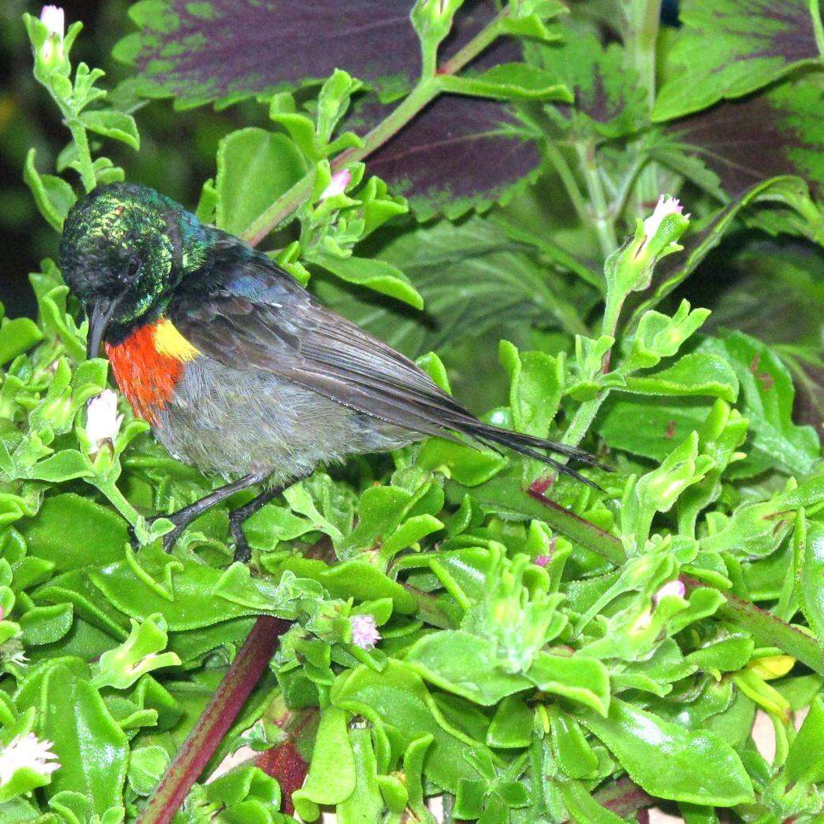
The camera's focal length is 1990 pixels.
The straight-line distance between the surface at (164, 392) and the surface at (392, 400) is 4 cm.
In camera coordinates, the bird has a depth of 33 cm.
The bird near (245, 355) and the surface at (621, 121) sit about 8 cm from each other.
